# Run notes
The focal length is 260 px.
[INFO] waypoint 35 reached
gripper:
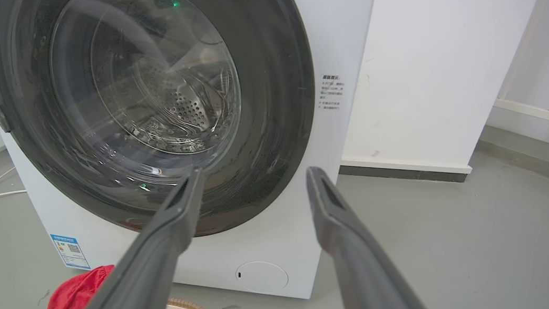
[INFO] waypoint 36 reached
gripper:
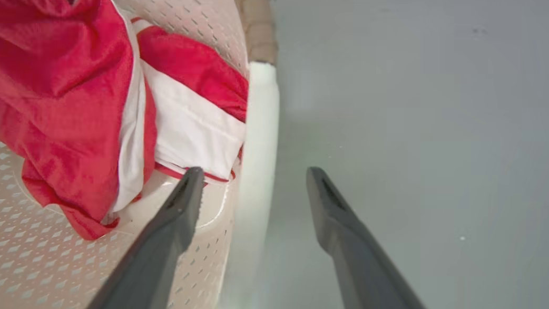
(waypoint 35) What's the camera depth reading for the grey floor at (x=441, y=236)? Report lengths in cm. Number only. 83.7
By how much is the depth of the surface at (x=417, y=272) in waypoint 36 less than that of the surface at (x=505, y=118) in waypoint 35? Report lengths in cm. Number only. 109.4
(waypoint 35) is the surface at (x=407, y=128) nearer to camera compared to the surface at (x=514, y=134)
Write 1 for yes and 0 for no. 1
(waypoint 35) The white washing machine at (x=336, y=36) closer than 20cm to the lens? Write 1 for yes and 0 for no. 0
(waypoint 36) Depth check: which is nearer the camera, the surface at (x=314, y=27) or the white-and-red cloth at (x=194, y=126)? white-and-red cloth at (x=194, y=126)
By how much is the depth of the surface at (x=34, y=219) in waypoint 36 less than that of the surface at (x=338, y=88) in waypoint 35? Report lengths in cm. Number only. 16.9
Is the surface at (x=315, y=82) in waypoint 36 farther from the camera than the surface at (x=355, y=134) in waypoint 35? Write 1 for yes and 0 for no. 0
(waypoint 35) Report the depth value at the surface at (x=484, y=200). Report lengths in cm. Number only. 100.7
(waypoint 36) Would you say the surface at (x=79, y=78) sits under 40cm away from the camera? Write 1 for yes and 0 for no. 1
